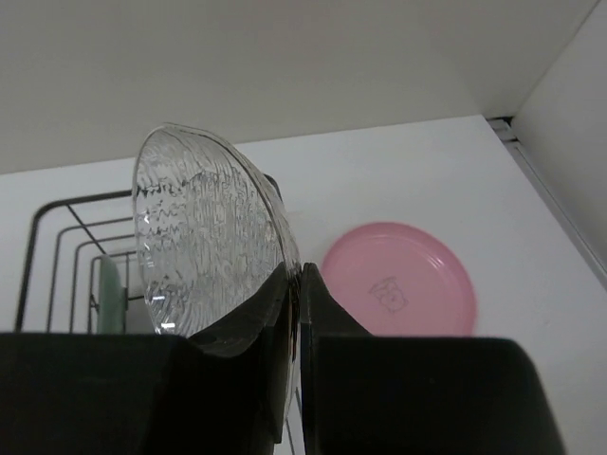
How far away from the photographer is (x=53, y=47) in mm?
402

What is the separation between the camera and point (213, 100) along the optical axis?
0.510 metres

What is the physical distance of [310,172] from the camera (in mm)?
577

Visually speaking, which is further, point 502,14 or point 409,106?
point 409,106

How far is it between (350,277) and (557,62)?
509 millimetres

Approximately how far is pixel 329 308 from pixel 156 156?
13.8 centimetres

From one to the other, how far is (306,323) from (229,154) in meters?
0.109

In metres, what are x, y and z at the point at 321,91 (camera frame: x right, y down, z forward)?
(0.014, -0.196, 0.547)

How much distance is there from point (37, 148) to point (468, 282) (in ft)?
1.972

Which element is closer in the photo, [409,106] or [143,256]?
[143,256]

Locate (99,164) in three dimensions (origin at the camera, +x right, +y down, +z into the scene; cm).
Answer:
(-31.5, -8.9, 54.7)

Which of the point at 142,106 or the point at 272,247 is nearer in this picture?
the point at 272,247

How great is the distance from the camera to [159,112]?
0.505m

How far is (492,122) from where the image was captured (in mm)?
699

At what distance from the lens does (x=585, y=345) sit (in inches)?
18.38

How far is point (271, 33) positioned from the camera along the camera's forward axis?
45.2 centimetres

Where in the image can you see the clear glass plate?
(204, 237)

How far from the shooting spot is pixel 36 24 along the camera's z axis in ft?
1.243
